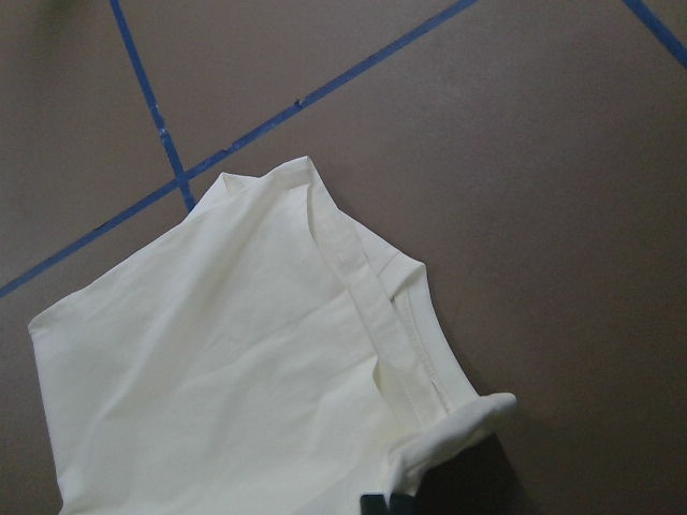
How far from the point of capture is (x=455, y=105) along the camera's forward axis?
398 millimetres

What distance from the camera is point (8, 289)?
489mm

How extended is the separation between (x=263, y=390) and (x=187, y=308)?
0.320 feet

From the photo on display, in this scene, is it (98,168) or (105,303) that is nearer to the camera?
(105,303)

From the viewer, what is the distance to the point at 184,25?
51.5 centimetres

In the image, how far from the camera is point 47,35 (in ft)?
1.896

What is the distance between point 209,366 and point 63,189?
0.842 ft

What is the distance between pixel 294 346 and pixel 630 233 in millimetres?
252

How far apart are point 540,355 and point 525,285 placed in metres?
0.048

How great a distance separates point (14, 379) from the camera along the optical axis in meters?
0.459

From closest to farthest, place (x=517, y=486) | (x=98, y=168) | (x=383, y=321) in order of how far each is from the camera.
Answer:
1. (x=517, y=486)
2. (x=383, y=321)
3. (x=98, y=168)

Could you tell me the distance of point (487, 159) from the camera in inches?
14.90

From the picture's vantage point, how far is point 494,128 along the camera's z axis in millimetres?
383

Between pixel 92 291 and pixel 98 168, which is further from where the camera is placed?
pixel 98 168

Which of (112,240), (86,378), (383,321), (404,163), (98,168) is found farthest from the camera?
(98,168)

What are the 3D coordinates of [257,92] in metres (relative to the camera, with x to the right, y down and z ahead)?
(-0.082, -0.152, 0.462)

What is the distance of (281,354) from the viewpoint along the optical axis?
38.5 centimetres

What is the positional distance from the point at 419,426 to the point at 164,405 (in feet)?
0.683

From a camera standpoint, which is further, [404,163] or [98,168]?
[98,168]

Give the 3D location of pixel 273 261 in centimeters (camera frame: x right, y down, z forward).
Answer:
(-5.8, 0.4, 40.4)

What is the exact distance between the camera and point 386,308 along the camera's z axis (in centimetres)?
36.7

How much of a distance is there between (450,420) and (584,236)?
0.158 meters

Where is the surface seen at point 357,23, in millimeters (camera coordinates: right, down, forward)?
(12, -211, 449)
